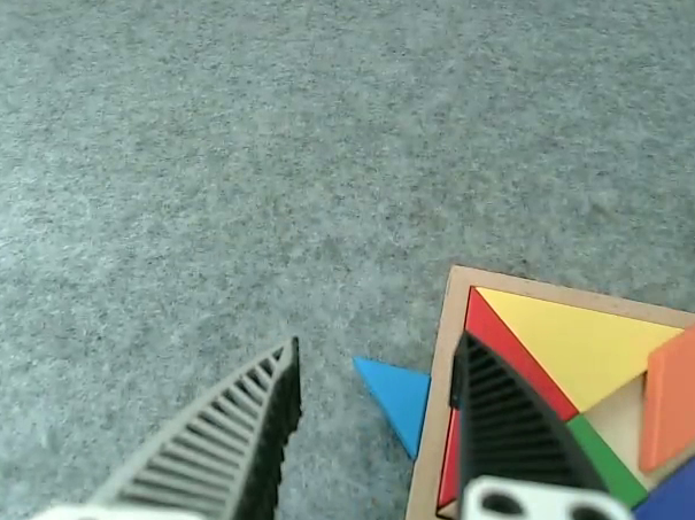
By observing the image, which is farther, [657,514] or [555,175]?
[555,175]

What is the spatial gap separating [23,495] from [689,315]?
288 millimetres

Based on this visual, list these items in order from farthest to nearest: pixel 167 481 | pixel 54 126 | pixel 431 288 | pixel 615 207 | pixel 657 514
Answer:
pixel 54 126, pixel 615 207, pixel 431 288, pixel 657 514, pixel 167 481

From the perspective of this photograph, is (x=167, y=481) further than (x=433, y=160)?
No

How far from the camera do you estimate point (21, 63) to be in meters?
0.345

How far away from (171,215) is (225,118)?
0.249 ft

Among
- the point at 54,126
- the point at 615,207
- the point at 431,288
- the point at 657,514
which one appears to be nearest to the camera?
the point at 657,514

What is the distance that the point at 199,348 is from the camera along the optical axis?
9.20 inches

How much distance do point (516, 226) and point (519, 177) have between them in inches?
1.36

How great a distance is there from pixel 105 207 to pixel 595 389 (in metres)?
0.253

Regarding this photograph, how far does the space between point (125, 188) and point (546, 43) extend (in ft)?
0.933

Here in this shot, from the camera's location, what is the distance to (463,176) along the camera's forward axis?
0.945 ft

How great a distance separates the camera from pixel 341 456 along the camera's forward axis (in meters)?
0.208

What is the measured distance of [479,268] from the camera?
10.04 inches

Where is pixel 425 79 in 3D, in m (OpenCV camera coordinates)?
(0.050, -0.115, 0.333)

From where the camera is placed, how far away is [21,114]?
0.318 m

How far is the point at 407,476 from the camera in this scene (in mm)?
204

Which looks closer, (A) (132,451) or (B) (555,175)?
(A) (132,451)

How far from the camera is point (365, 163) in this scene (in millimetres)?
294

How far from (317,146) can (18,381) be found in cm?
18.8

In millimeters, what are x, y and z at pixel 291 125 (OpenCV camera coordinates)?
(-34, -80, 311)

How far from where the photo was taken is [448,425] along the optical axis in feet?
0.674

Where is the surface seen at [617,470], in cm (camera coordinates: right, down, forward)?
(10.2, 7.9, 19.4)
